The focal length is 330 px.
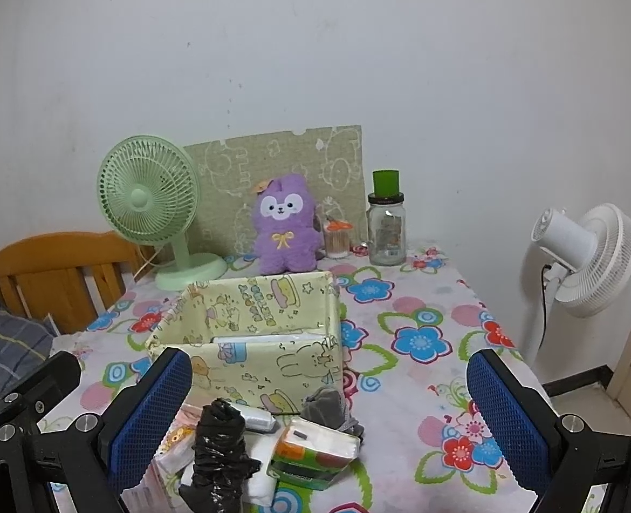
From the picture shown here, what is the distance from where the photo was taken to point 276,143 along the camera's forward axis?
736 mm

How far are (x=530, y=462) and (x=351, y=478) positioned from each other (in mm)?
241

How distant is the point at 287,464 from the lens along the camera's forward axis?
0.220 m

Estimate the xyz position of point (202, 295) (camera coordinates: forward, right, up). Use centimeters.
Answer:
(44.3, -15.8, -5.4)

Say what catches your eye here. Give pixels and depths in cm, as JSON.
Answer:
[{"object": "green desk fan", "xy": [151, 211], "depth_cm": 56.3}, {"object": "purple plush toy", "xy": [284, 224], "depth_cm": 67.8}, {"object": "yellow cartoon-print box", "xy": [256, 346], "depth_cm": 29.2}, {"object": "black plastic bag roll", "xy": [218, 459], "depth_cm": 22.6}, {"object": "grey cloth", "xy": [329, 408], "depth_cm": 27.2}, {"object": "green tissue pack", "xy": [315, 454], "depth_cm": 20.9}]

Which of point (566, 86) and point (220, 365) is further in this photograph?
point (566, 86)

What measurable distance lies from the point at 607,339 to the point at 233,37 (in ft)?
5.291

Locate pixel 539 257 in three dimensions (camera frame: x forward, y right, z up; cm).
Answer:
(79.9, 64.3, -0.2)

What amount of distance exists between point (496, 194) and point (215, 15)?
829 millimetres

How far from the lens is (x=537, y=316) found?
2.844 feet

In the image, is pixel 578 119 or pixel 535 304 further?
pixel 535 304

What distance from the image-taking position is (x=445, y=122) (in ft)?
2.285

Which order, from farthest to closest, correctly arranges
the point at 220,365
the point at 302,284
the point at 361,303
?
the point at 361,303, the point at 302,284, the point at 220,365

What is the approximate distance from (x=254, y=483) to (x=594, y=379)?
151.2 cm

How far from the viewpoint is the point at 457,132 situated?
2.302 ft

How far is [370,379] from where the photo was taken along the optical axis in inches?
14.61

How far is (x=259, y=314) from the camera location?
1.461 feet

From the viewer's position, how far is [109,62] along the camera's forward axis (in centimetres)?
65.1
